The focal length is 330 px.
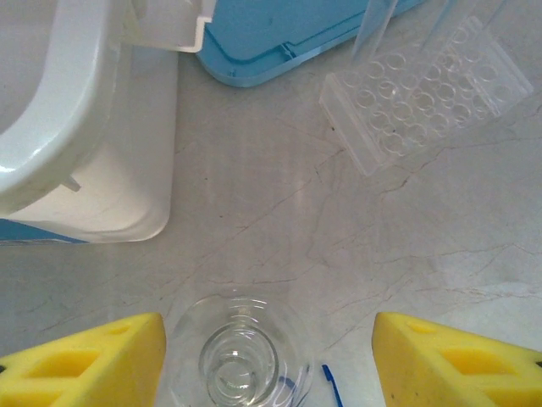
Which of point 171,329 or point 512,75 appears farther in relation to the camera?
point 512,75

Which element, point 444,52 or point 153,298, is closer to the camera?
point 153,298

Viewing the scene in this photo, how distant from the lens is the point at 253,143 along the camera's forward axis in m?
0.26

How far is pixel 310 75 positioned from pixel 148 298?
0.707 ft

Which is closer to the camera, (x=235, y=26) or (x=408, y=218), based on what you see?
(x=408, y=218)

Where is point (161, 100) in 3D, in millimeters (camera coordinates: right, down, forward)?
(-64, -64, 203)

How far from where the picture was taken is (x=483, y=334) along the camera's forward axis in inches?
8.84

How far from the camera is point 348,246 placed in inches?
9.44

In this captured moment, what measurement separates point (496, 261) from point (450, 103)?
4.95 inches

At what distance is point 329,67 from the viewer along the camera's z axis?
28.2 centimetres

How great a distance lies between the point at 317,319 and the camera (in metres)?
0.23

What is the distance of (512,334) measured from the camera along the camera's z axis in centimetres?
22.5

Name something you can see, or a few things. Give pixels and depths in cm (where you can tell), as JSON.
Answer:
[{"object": "clear tube", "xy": [375, 30]}, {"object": "small glass flask", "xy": [241, 366]}, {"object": "tub", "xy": [60, 110], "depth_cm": 7.4}]

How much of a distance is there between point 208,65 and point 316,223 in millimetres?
151

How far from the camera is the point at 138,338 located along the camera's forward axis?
0.248 feet

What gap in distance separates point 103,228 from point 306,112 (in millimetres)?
175

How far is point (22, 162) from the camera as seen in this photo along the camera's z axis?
7.0cm

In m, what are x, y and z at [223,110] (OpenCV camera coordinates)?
(-0.034, -0.076, 0.268)
